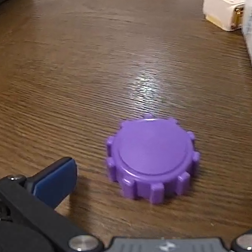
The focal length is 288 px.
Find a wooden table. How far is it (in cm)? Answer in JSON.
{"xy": [24, 71], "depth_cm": 22.7}
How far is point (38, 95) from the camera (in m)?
0.205
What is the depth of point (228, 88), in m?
0.225
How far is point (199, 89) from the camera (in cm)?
22.2
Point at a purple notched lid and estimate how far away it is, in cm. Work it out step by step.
Location: (152, 160)
Edges: (106, 159), (199, 162)
Span in pixels = √((199 − 106)² + (162 − 159)²) = 93 px
True span ≈ 5.1 cm
Distance from the camera = focal length × true span ÷ span in pixels = 288 × 5.1 ÷ 93 = 15.8 cm
